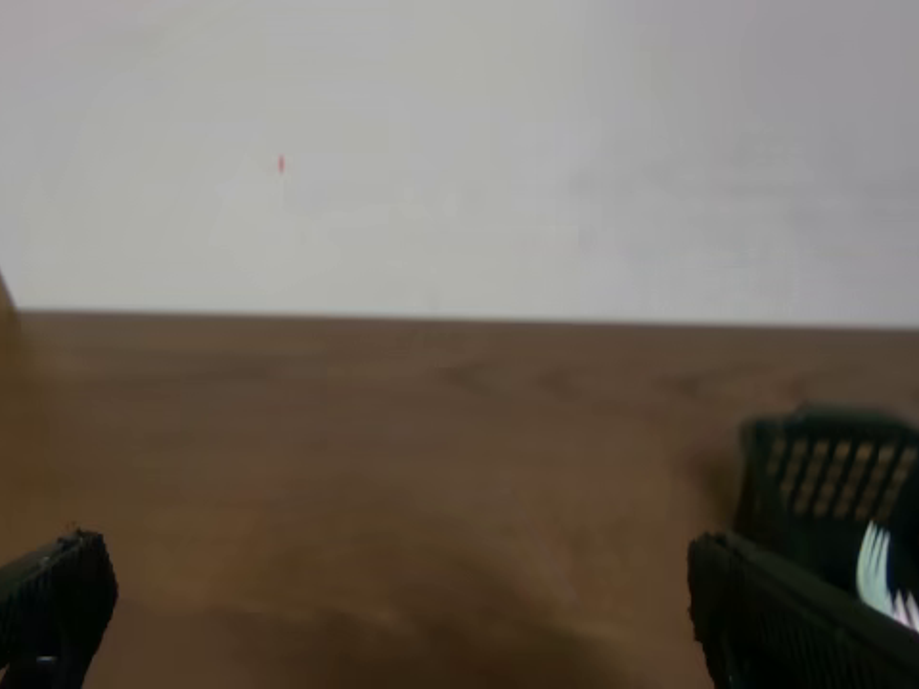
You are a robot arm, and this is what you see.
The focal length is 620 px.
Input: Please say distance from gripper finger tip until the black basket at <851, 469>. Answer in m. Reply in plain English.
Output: The gap is 0.403 m.
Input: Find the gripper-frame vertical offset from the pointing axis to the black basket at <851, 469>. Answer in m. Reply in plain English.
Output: Move the gripper 0.163 m down.
